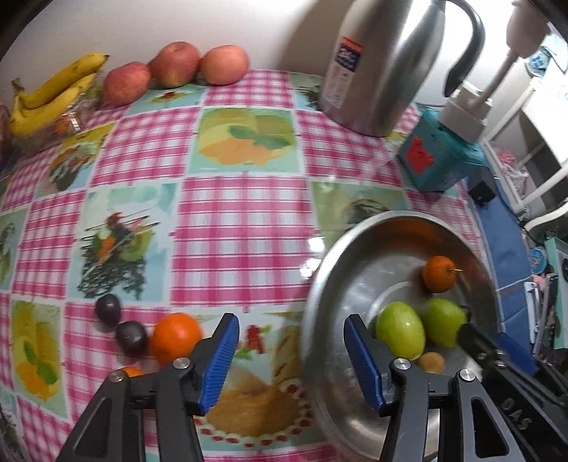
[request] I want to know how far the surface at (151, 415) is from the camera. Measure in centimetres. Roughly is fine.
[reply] around 12 centimetres
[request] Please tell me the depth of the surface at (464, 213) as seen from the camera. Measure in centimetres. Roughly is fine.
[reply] around 26 centimetres
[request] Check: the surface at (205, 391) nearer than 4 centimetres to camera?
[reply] nope
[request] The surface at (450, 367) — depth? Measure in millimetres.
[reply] around 163 millimetres
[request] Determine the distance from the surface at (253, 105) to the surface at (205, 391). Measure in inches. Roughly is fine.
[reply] around 12 inches
